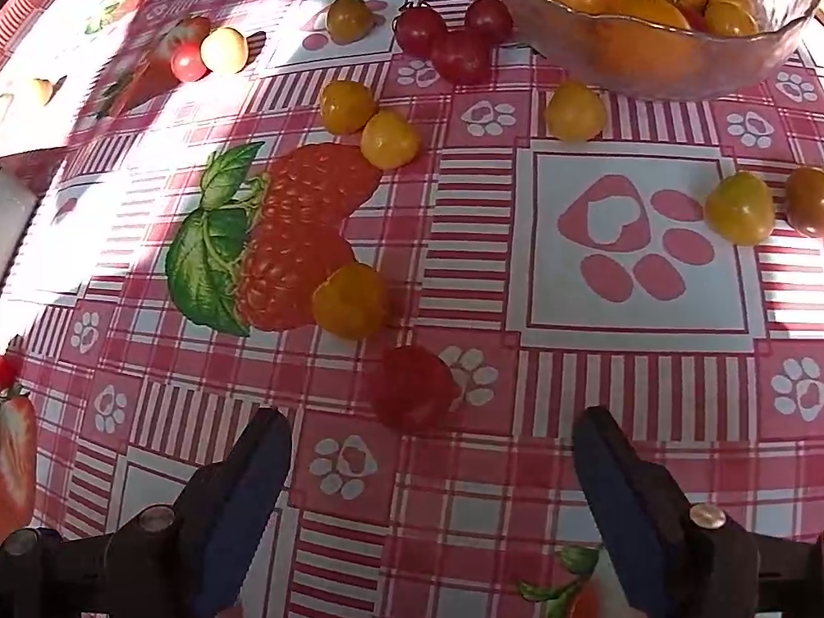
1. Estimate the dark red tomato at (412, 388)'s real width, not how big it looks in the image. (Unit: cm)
~2.1 cm
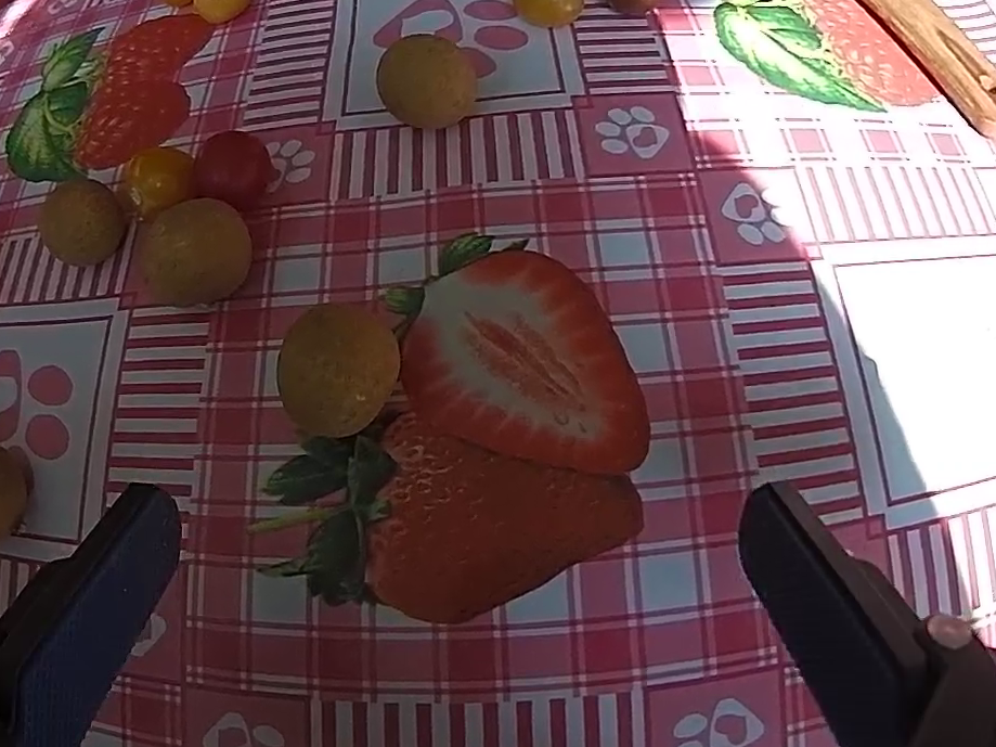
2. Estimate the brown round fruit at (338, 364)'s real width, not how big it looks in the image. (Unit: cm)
~2.5 cm
